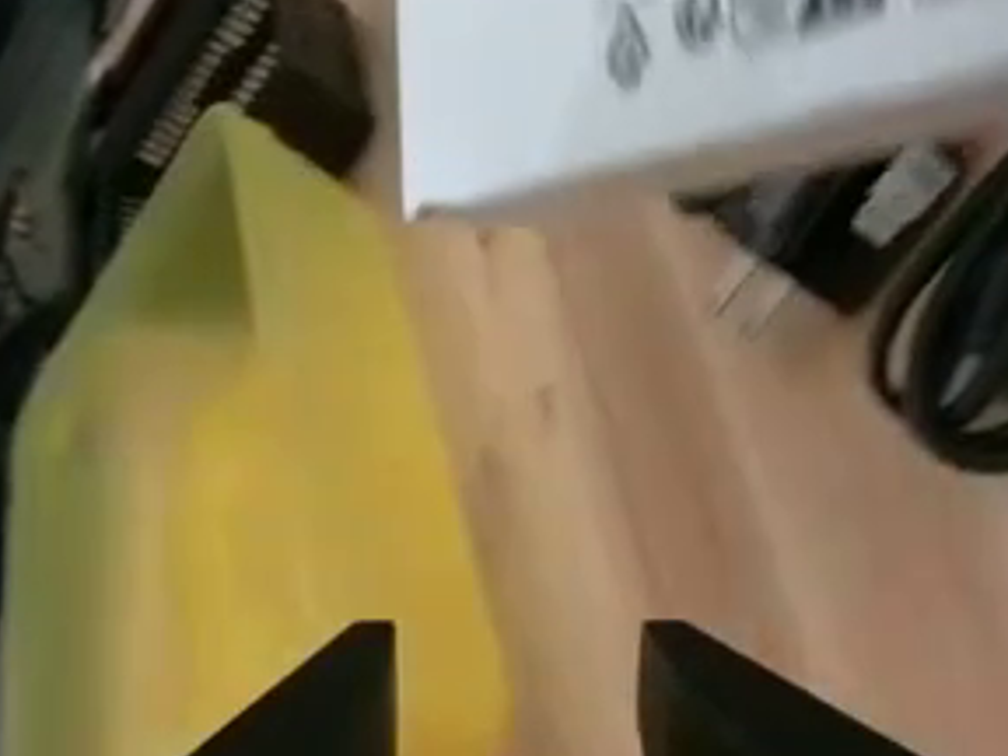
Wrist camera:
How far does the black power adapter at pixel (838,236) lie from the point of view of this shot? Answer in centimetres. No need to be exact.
~22 centimeters.
